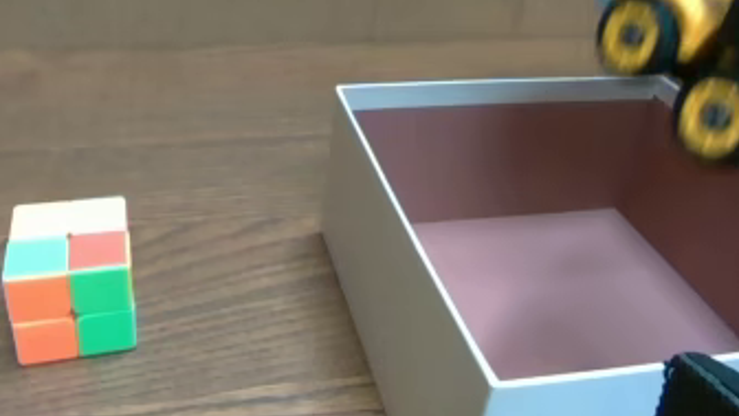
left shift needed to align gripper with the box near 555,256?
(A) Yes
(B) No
B
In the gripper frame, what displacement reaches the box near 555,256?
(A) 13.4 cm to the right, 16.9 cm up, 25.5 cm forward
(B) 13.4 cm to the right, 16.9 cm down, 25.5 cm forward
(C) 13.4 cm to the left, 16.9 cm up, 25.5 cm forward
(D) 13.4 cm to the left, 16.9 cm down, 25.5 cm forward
B
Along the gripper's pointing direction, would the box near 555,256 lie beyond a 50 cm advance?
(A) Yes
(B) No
B
